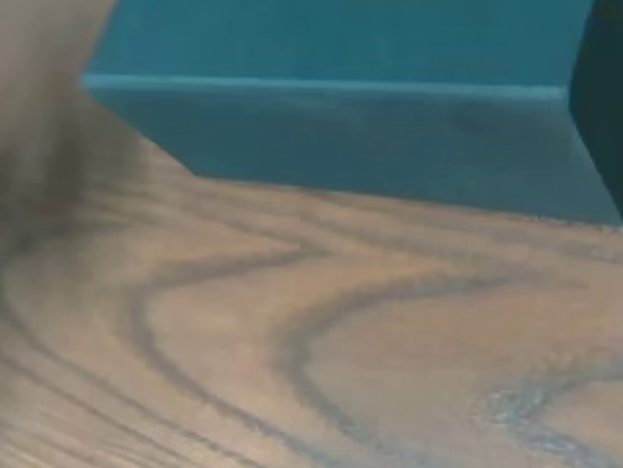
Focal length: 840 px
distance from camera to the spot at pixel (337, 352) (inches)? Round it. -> 13 in.
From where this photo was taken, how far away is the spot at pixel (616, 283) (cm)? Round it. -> 27 cm.
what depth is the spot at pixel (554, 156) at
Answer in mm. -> 249 mm.
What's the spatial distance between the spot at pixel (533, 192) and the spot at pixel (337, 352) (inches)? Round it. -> 4 in.
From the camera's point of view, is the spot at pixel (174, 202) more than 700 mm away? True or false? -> False.
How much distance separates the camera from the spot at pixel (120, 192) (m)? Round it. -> 0.43 m.
